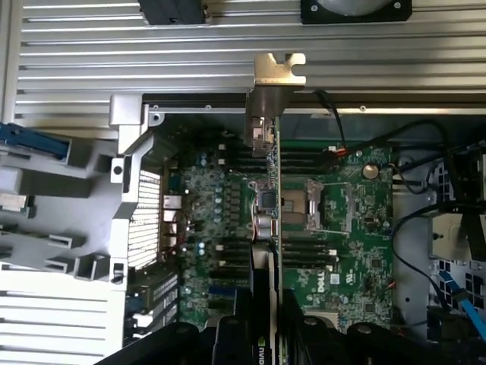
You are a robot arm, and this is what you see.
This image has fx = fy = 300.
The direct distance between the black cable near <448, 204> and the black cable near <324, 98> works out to 7.2 in.
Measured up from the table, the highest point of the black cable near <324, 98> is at 6.9 in.
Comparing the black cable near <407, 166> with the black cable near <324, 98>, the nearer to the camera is the black cable near <324, 98>.
